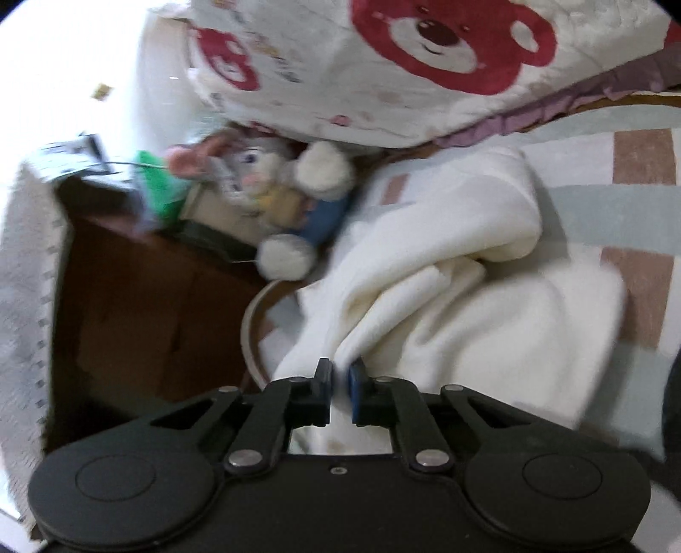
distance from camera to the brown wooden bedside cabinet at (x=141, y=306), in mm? 585 mm.
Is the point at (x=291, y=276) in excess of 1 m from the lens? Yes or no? No.
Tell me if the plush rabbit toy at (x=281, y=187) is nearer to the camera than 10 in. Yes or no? No.
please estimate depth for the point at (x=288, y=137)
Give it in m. 0.692 m.
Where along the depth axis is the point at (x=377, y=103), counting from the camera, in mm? 479 mm.
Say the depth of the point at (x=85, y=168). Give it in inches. 16.2 in.
